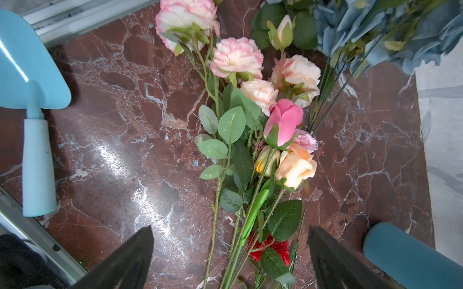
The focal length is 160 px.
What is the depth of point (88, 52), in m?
0.196
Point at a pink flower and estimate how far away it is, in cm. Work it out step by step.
Location: (287, 114)
Opposite edges: (270, 114), (295, 129)
Apparent size = sqrt((295 - 270)^2 + (129 - 114)^2) = 29 px
Real size ≈ 3.5 cm
Depth = focal length * real size / apparent size = 160 * 3.5 / 29 = 19.3 cm
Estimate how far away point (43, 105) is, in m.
0.187
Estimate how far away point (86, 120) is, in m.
0.206
